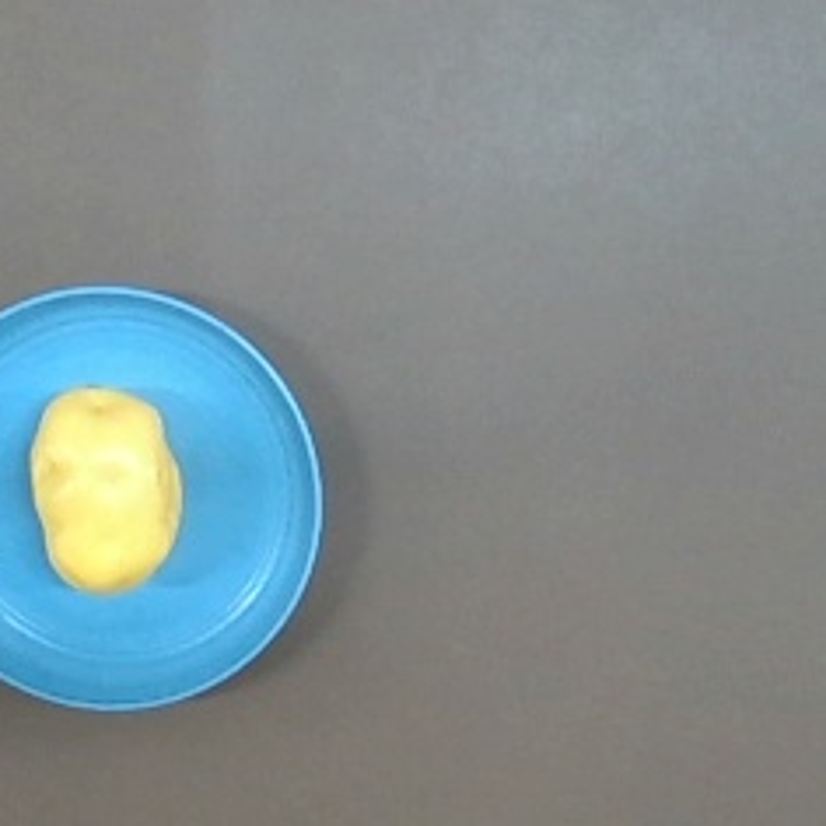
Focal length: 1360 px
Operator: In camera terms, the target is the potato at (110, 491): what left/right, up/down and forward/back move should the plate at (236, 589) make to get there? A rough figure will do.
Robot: 5 cm to the left; 5 cm up; 6 cm back.
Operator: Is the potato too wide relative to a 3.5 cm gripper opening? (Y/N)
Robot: Y.
